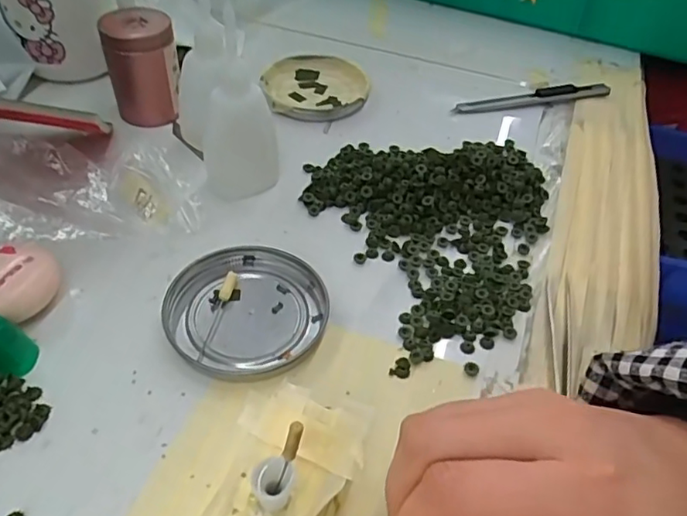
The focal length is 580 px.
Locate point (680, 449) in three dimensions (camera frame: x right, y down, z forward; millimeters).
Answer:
(115, 66, 196)

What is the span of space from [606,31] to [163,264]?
1.460 ft

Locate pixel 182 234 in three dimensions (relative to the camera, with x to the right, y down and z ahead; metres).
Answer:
(-0.091, -0.013, 0.330)

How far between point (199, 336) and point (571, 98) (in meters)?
0.342

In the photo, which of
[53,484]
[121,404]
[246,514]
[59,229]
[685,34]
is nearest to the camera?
[246,514]

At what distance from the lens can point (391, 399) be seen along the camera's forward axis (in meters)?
0.267

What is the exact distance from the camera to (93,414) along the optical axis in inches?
10.00

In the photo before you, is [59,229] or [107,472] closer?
[107,472]

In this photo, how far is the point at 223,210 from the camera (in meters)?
0.343

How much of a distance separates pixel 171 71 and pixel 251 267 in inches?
6.27

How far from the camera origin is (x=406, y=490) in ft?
0.578

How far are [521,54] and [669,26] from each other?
121 millimetres

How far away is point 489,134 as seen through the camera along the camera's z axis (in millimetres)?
476

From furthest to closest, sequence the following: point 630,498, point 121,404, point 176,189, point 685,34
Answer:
point 685,34, point 176,189, point 121,404, point 630,498

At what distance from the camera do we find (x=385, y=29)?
0.527 metres

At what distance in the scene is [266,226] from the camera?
34.1 cm

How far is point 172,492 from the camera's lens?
0.765 ft

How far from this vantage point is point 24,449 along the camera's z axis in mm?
241

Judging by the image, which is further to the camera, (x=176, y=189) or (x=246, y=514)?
(x=176, y=189)

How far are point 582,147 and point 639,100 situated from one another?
0.352 feet

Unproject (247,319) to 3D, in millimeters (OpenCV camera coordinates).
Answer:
(-49, 31, 293)

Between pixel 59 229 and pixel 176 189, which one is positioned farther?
pixel 176 189

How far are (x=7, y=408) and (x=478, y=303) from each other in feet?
0.737
